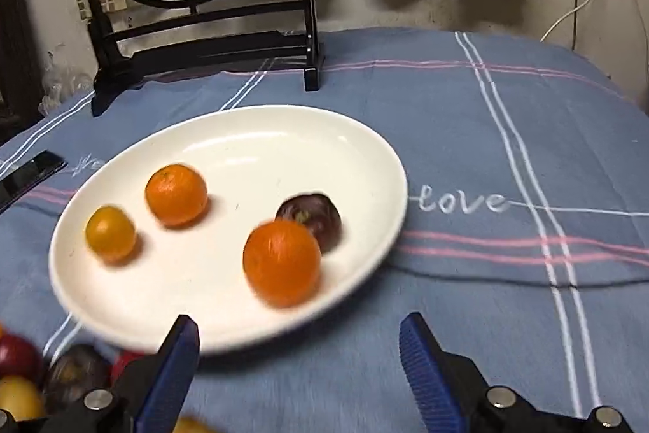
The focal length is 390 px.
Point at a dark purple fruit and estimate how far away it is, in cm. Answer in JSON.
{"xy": [315, 212], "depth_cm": 23.8}
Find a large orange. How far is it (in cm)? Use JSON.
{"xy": [280, 249], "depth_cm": 19.6}
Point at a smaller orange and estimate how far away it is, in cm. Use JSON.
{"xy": [174, 192], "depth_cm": 26.1}
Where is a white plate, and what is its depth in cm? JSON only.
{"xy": [256, 157], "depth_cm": 33.5}
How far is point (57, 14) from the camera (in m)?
1.200
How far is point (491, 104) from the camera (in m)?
0.365
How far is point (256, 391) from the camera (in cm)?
17.9
